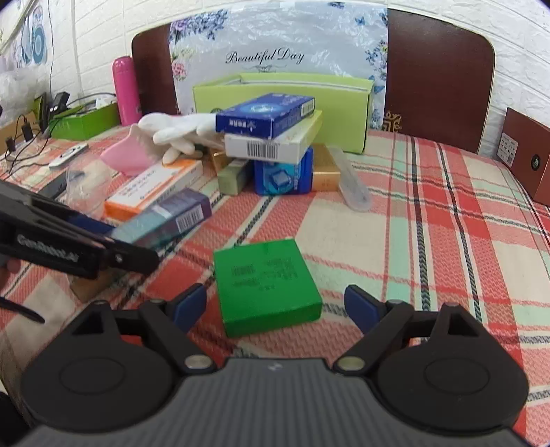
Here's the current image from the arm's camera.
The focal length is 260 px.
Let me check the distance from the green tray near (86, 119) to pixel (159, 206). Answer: Approximately 535 millimetres
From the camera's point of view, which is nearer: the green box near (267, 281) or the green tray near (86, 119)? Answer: The green box
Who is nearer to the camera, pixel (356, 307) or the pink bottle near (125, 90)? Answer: Pixel (356, 307)
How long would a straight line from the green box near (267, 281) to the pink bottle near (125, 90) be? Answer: Approximately 669 millimetres
